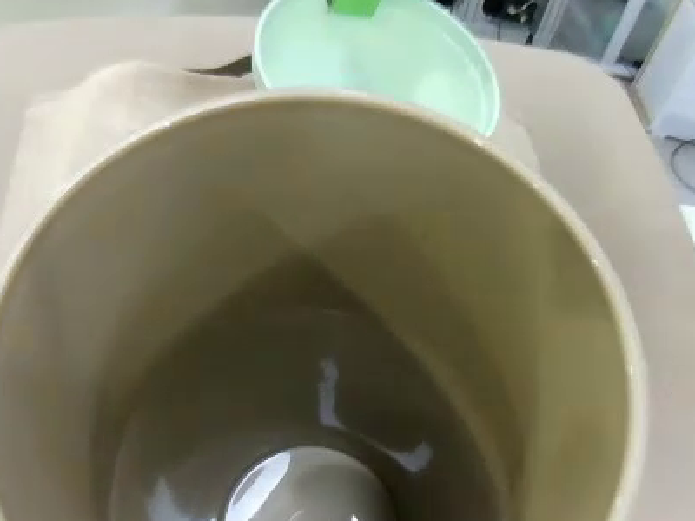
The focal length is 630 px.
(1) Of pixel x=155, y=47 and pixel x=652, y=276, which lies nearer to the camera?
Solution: pixel x=652, y=276
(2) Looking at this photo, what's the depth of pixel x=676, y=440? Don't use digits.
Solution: thirty-four centimetres
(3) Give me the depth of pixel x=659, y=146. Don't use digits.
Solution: one hundred ninety-six centimetres
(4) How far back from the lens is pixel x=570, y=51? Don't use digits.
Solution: two hundred eighteen centimetres
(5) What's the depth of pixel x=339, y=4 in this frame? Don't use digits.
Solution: twenty-nine centimetres
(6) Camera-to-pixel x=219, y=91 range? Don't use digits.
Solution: forty-three centimetres
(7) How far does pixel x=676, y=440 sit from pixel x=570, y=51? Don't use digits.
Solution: two hundred fifteen centimetres
